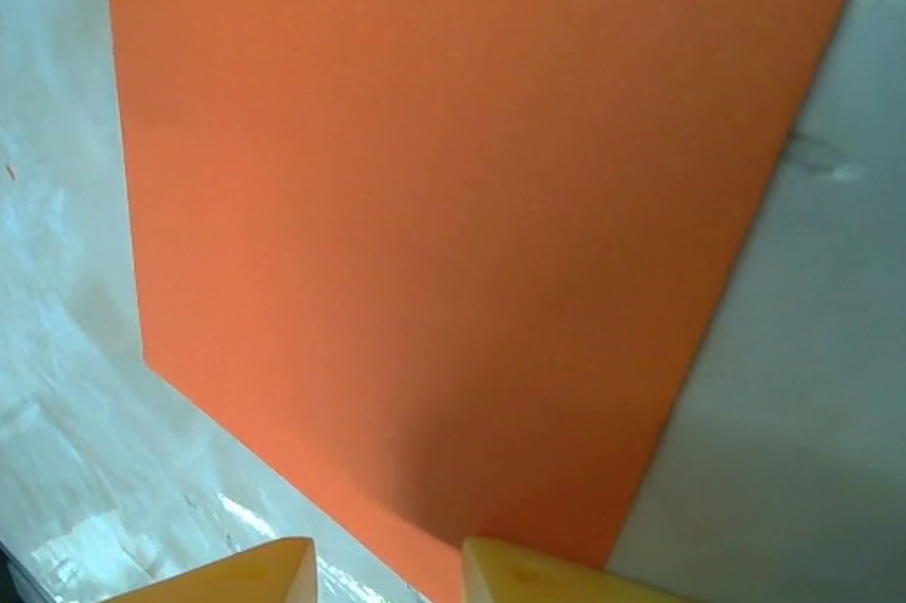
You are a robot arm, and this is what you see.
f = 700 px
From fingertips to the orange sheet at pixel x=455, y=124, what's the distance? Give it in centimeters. 5.9 cm
